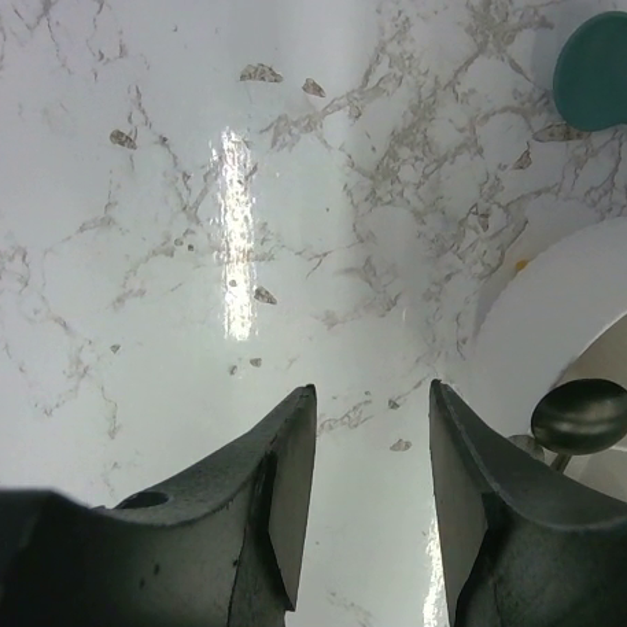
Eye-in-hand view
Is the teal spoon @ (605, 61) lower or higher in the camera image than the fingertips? higher
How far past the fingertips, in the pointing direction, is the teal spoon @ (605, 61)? 12.9cm
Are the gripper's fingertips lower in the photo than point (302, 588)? no
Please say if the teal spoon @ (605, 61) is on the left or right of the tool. right
